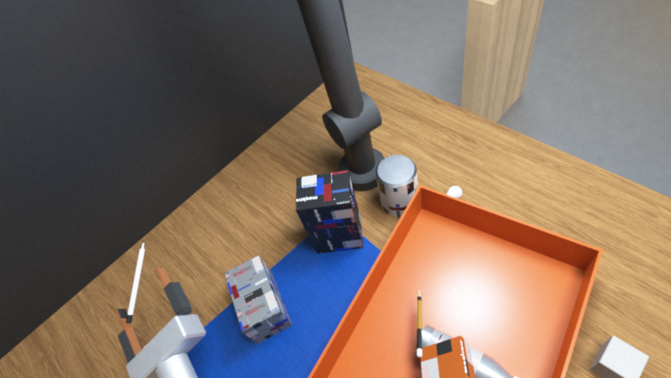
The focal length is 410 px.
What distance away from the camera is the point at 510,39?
156.8cm

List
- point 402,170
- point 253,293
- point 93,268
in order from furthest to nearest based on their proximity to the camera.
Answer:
point 93,268 > point 402,170 > point 253,293

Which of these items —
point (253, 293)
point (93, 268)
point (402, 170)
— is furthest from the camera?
point (93, 268)

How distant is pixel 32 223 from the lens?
2.354ft

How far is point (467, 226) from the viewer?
2.521 ft

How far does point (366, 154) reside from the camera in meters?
0.804

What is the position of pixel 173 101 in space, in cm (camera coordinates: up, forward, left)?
(16.9, 80.1, 31.4)

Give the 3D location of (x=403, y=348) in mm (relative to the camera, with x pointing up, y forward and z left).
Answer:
(-257, 666, -109)

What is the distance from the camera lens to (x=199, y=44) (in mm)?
782

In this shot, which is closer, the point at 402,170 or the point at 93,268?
the point at 402,170

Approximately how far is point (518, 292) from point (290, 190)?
48.7cm

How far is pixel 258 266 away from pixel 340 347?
19.5 cm

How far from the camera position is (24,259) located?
0.737m

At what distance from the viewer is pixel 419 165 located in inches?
34.48

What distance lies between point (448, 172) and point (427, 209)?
10.4 cm

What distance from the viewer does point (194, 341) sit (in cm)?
57.2

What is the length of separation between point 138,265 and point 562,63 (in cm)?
217.5

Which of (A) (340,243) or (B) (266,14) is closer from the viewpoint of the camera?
(A) (340,243)

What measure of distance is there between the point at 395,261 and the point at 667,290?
1.394 ft

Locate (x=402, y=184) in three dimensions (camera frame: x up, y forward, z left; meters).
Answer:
(0.007, 0.724, -0.117)

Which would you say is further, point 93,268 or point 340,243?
point 93,268

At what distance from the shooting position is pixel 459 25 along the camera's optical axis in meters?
2.409

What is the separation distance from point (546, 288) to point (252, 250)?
538 millimetres
